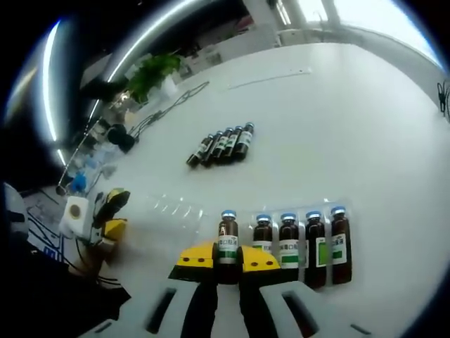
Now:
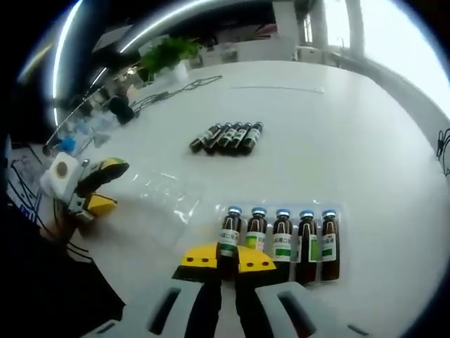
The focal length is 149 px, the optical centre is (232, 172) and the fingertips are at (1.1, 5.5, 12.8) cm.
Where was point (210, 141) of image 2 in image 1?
[205, 153]
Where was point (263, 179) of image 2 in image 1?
[261, 183]
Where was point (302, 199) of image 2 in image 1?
[307, 200]
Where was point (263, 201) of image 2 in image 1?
[264, 206]
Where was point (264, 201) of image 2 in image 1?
[265, 206]
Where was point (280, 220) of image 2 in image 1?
[286, 224]
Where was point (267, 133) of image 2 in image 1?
[259, 133]
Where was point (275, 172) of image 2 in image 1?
[272, 174]
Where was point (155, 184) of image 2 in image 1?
[162, 206]
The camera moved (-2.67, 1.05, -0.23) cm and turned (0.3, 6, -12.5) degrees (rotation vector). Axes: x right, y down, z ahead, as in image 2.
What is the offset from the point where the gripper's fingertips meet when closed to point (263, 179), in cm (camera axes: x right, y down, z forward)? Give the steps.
Same point in image 1: (261, 183)
Lens distortion: small
Without the rotation = (261, 183) rotated by (-0.3, -6, 12.5) degrees = (242, 188)
Shift in x = 242 - 263 = -21 px
Pixels from centre = 242 - 232 = 10 px
Depth = (focal length * move right - pixels from centre * move ahead) / shift = (149 * (-2.67) - 10 * (-0.23)) / (-21) = (-397.83 - (-2.3)) / (-21) = -395.53 / (-21) = 18.8 cm
Right of the camera = (x - centre x) * depth / focal length = (263 - 232) * 18.8 / 149 = 3.9 cm
Down from the camera = (y - centre y) * depth / focal length = (179 - 172) * 18.8 / 149 = 0.9 cm
From the fingertips = (right, down, depth) - fingertips = (3.9, 0.9, 18.8) - (1.1, 5.5, 12.8) = (2.8, -4.6, 6.0) cm
If I closed now, would that point be between the fingertips? no
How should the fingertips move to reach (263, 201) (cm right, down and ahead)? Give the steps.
Same point in image 1: (264, 206)
Lens distortion: small
Without the rotation = (264, 206) rotated by (-0.3, -6, 12.5) degrees = (240, 211)
Shift in x = 240 - 263 = -23 px
Pixels from centre = 240 - 232 = 8 px
Depth = (focal length * move right - pixels from centre * move ahead) / shift = (149 * (-2.67) - 8 * (-0.23)) / (-23) = (-397.83 - (-1.84)) / (-23) = -395.99 / (-23) = 17.2 cm
Right of the camera = (x - centre x) * depth / focal length = (263 - 232) * 17.2 / 149 = 3.6 cm
Down from the camera = (y - centre y) * depth / focal length = (201 - 172) * 17.2 / 149 = 3.3 cm
From the fingertips = (right, down, depth) - fingertips = (3.6, 3.3, 17.2) - (1.1, 5.5, 12.8) = (2.5, -2.2, 4.4) cm
If I closed now, would that point be between the fingertips? no
